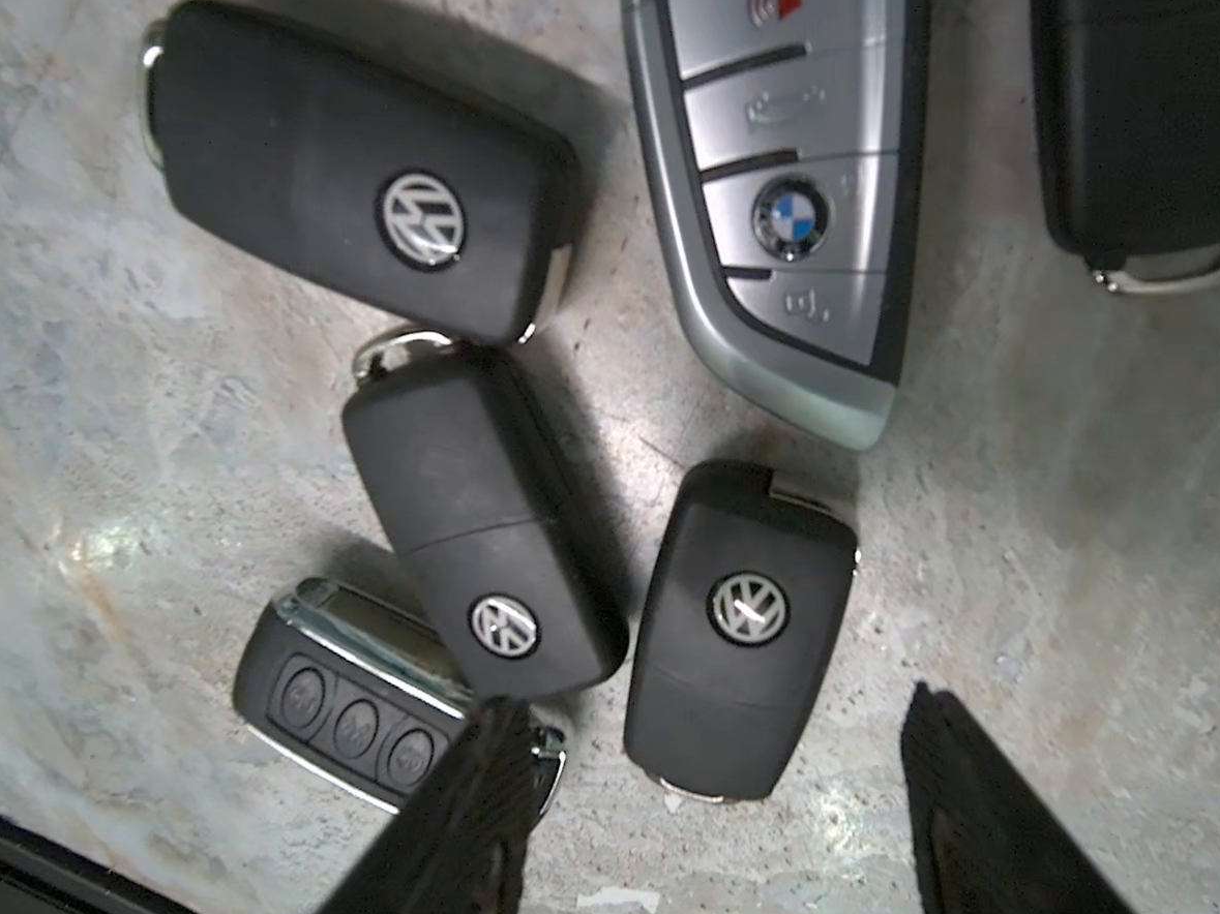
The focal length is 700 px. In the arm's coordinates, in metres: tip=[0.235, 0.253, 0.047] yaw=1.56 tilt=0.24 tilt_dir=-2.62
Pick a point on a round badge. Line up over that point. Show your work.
Round badge: at (738, 608)
Going straight down, the gripper lands at: (729, 689)
Gap right in the image ≈ 0.001 m
Gap up in the image ≈ 0.015 m
Image right, in the arm's axes = (cos(yaw), sin(yaw)) = (cos(1.56), sin(1.56)) = (0.011, 1.000)
Image up, in the arm's axes = (-sin(yaw), cos(yaw)) = (-1.000, 0.011)
Move = gap right * image right + gap up * image up = 0.001 * (0.011, 1.000) + 0.015 * (-1.000, 0.011) = (-0.015, 0.001) m
Target = tip + move = (0.235, 0.253) + (-0.015, 0.001) = (0.220, 0.254) m
Length of the move = sqrt((-0.015)^2 + 0.001^2) = 0.015 m
Lined up before the move (within 0.02 m)? 0.015 < 0.02, so yes
